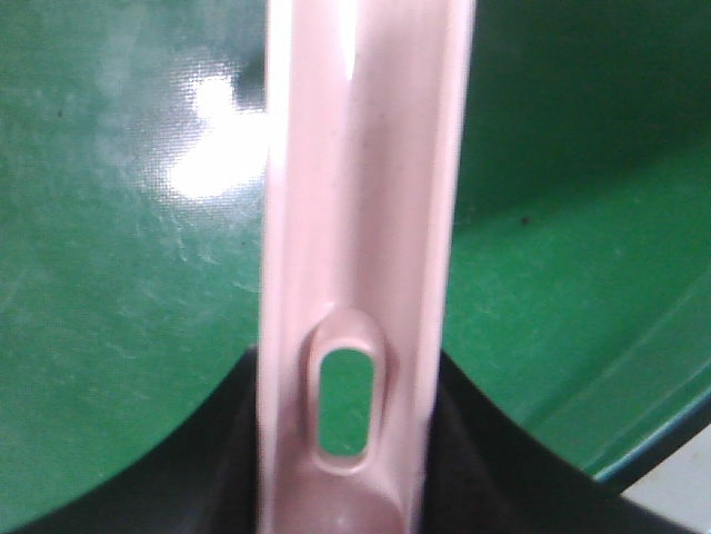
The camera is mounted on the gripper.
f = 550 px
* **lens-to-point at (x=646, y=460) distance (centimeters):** 20.3
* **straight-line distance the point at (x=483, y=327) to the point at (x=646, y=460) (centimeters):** 8.0
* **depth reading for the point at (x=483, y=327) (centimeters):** 19.3
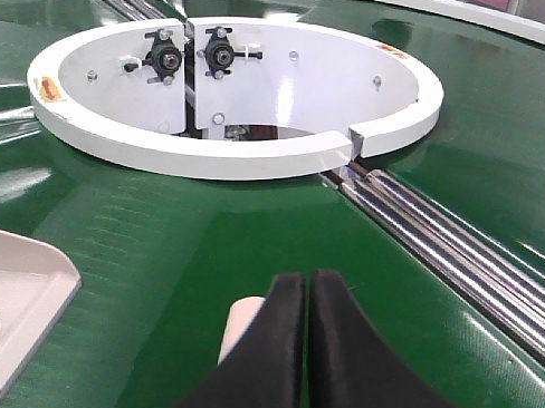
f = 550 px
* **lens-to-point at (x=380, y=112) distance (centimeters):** 103.6
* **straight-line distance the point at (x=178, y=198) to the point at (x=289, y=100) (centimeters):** 61.0
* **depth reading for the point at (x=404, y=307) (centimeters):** 50.2
